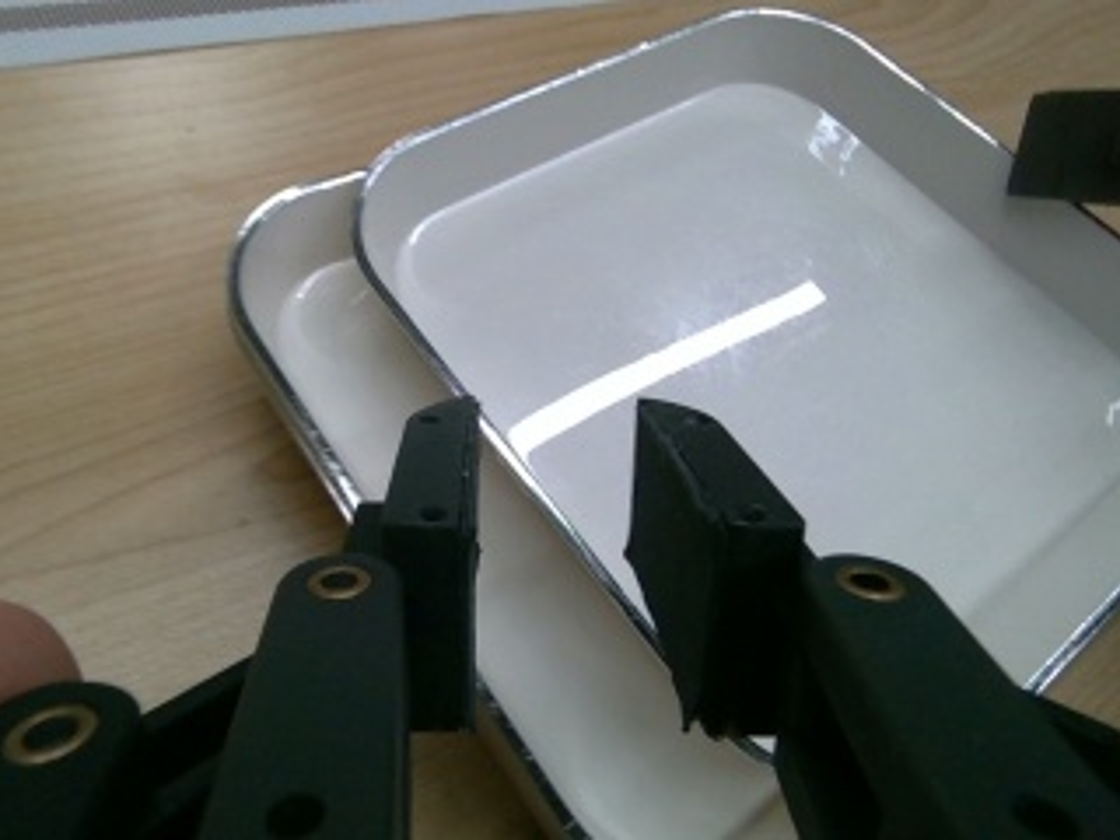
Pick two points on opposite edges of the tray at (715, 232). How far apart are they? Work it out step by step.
Real size: about 16.5 cm
Opposite edges: (469, 116), (1109, 610)
Size in the image = sqrt((1109 - 469)^2 + (610 - 116)^2) = 808 px
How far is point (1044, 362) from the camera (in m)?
0.19
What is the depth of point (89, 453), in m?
0.14
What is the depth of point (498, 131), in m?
0.18
